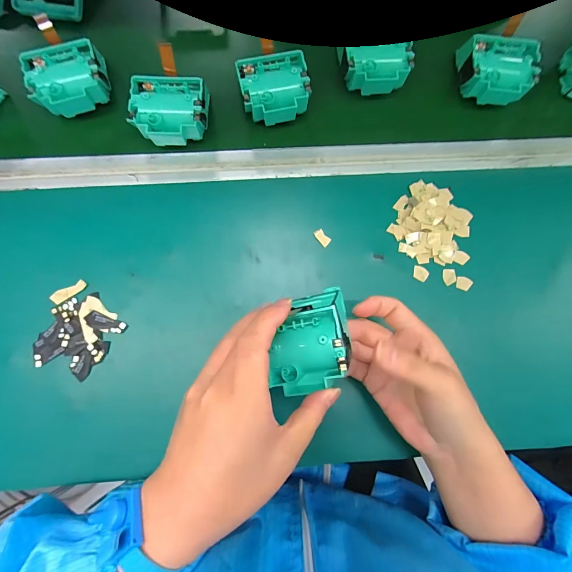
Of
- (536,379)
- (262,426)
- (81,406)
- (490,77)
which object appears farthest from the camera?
(536,379)

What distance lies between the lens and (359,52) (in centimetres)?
35.3

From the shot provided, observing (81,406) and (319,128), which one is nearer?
(81,406)

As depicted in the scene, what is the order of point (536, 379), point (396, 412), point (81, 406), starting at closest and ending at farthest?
point (396, 412) → point (81, 406) → point (536, 379)

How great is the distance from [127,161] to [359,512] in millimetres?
429

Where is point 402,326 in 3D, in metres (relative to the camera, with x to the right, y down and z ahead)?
(0.100, 0.035, 0.276)

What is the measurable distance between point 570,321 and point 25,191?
2.525 feet

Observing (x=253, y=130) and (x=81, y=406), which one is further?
(x=253, y=130)

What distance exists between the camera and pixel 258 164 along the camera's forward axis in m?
0.36

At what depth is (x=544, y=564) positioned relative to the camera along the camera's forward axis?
0.23 meters

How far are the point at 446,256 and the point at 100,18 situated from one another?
1.673ft

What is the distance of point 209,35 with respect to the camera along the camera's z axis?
40.4 centimetres

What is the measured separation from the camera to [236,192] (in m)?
0.36

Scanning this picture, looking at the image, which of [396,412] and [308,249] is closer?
[396,412]

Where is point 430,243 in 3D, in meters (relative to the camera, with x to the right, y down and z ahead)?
(0.156, -0.046, 0.350)

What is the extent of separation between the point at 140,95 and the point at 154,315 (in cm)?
23.0

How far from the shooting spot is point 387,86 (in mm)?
360

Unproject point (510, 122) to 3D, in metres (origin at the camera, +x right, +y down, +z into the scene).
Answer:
(0.272, -0.197, 0.392)

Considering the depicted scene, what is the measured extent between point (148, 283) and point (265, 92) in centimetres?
23.5

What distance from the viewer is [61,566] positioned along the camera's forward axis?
0.20 metres

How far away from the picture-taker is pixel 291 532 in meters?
0.24

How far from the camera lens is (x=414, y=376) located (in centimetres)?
22.3

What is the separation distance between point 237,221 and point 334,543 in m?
0.30
